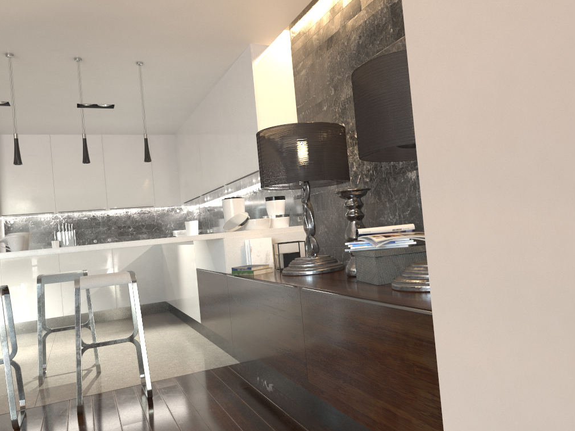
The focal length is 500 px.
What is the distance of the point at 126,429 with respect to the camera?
278cm

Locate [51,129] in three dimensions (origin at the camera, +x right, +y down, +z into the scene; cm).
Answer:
(-295, -108, 664)

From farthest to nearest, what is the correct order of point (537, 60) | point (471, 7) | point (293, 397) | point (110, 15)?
point (110, 15)
point (293, 397)
point (471, 7)
point (537, 60)

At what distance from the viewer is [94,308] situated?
6747mm

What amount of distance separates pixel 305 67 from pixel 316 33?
30 cm

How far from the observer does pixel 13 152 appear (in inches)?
266

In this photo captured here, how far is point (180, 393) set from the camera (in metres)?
3.30

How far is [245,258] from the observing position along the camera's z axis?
396 cm

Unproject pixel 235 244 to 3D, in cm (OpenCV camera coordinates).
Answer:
(-40, 22, 394)

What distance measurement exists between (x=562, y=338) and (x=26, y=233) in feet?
12.4

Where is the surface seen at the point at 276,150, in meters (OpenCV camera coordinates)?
(-0.06, -0.40, 3.09)

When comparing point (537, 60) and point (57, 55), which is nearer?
point (537, 60)

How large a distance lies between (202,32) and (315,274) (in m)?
2.03

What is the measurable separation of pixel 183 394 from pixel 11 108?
3.91m

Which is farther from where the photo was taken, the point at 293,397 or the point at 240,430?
the point at 293,397

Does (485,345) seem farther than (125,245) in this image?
No

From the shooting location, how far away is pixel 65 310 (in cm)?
663

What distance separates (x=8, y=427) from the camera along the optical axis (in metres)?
3.05

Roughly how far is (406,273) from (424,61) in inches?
45.0

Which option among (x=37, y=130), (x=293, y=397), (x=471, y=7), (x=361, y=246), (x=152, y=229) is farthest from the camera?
(x=152, y=229)

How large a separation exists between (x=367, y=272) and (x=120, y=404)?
187cm

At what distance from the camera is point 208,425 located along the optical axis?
2684 millimetres

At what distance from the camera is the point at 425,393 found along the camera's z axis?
1615 millimetres
